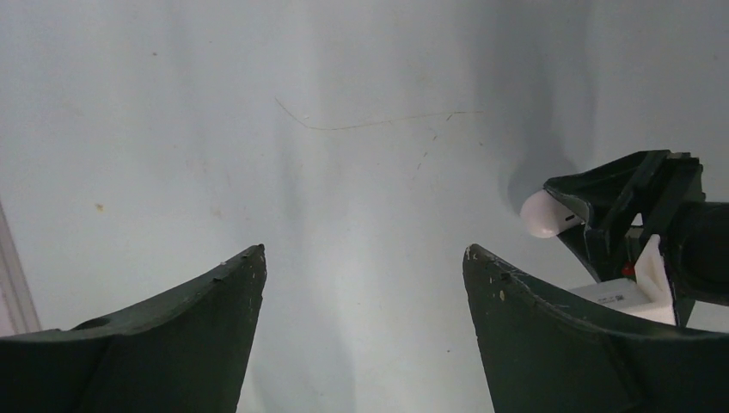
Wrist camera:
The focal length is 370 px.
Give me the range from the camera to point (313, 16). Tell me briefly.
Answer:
From where the picture was taken, point (313, 16) is about 10.9 inches away.
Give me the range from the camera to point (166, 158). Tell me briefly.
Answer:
From where the picture was taken, point (166, 158) is about 11.7 inches away.
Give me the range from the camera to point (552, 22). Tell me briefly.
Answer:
From where the picture was taken, point (552, 22) is about 11.3 inches away.
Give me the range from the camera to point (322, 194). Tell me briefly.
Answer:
From where the picture was taken, point (322, 194) is about 12.3 inches away.
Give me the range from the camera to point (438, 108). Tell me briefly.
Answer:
From where the picture was taken, point (438, 108) is about 11.8 inches away.
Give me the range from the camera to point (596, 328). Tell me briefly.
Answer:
From where the picture was taken, point (596, 328) is about 2.7 inches away.
